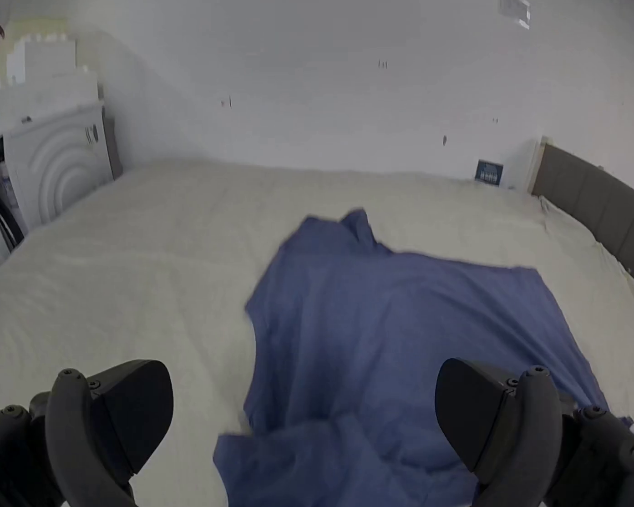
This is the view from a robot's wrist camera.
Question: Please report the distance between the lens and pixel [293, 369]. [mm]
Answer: approx. 314 mm

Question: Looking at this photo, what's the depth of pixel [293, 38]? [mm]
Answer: approx. 778 mm

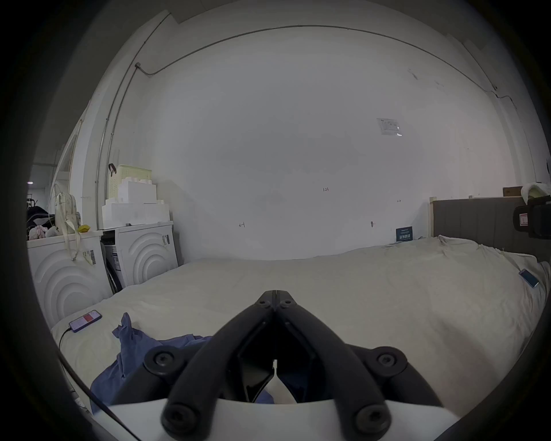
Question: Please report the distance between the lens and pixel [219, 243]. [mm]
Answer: approx. 1250 mm

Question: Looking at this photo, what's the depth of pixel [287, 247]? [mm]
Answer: approx. 1176 mm

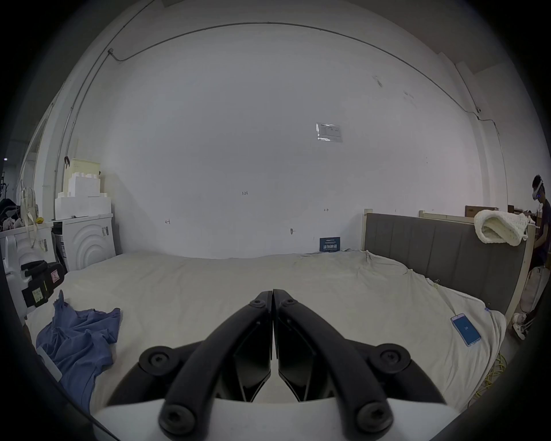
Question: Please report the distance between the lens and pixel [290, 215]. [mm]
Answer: approx. 1193 mm

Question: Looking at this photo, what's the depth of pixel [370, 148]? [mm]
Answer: approx. 1197 mm

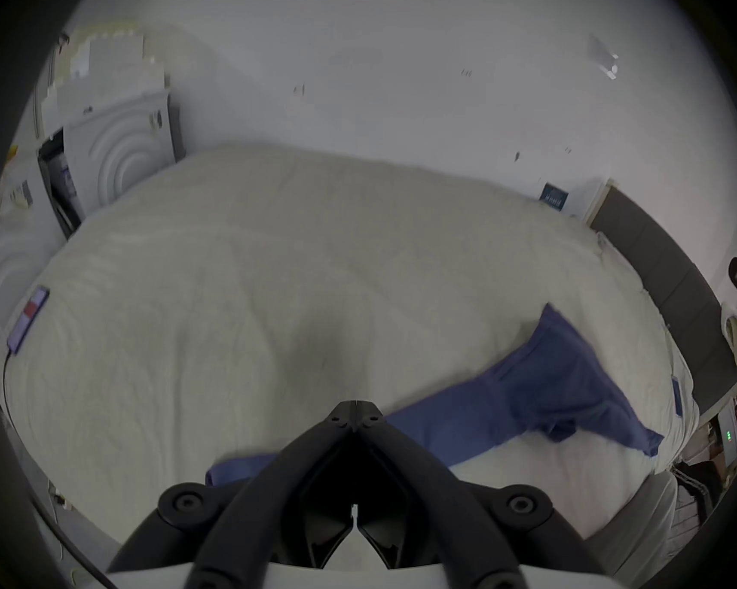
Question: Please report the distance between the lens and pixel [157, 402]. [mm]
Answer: approx. 180 mm

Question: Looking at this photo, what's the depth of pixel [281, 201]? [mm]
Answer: approx. 488 mm

